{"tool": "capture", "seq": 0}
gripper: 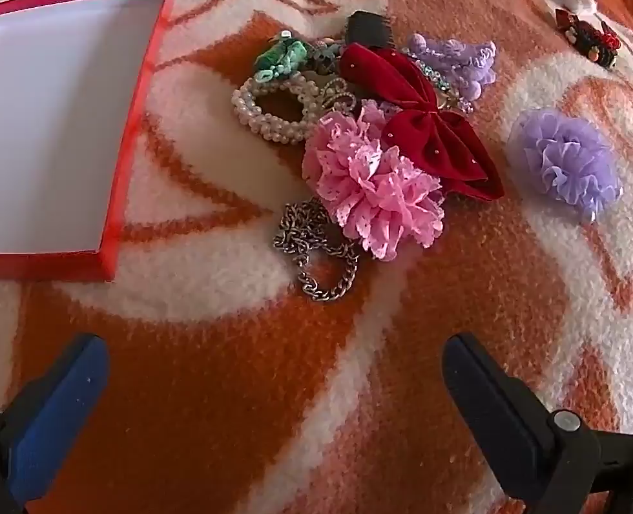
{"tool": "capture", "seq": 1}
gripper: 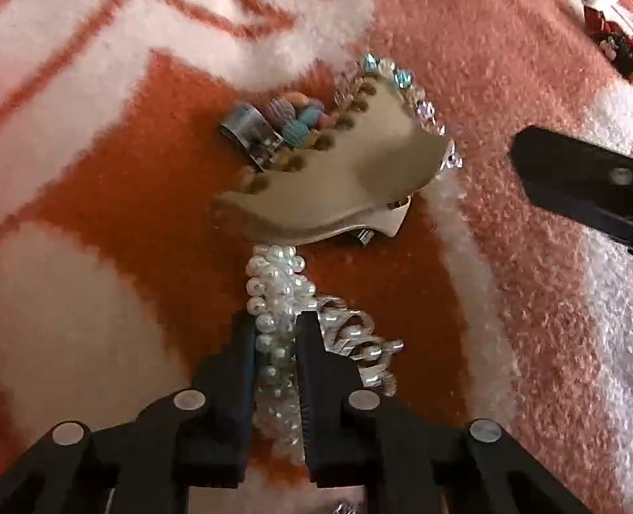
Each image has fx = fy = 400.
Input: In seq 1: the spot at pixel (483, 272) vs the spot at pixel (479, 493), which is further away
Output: the spot at pixel (483, 272)
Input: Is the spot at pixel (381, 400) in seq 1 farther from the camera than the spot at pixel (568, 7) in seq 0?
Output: no
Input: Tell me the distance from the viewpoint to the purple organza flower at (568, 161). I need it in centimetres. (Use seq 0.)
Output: 20.0 centimetres
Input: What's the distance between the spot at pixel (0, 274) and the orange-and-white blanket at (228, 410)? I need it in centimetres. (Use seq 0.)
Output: 13.1 centimetres
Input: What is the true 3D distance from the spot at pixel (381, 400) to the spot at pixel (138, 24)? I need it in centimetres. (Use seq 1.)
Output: 20.8 centimetres
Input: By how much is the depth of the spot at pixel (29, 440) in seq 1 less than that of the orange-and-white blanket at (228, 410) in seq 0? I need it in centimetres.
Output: 6.3 centimetres
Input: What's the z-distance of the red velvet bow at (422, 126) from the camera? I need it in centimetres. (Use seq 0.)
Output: 21.1 centimetres
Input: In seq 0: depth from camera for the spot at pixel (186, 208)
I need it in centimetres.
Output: 20.1 centimetres
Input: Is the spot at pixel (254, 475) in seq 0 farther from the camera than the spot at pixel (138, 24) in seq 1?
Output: no
